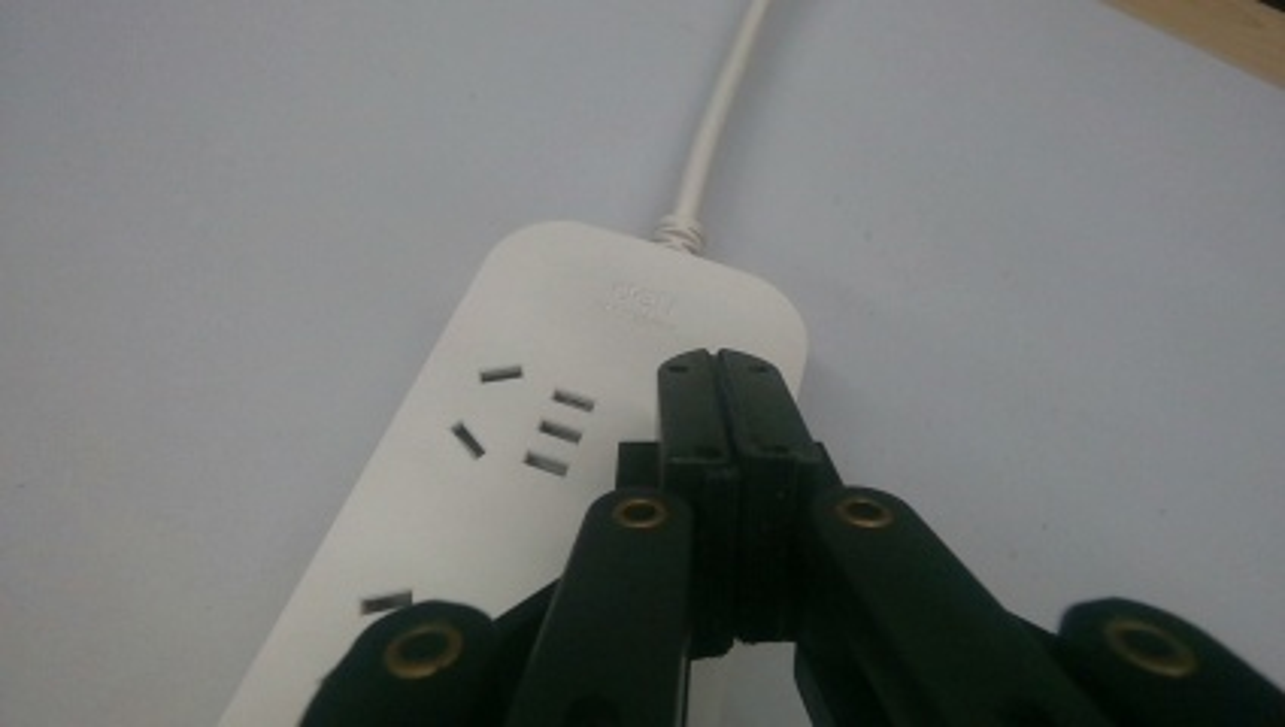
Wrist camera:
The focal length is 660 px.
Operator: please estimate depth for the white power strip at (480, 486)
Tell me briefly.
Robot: Looks like 4.5in.
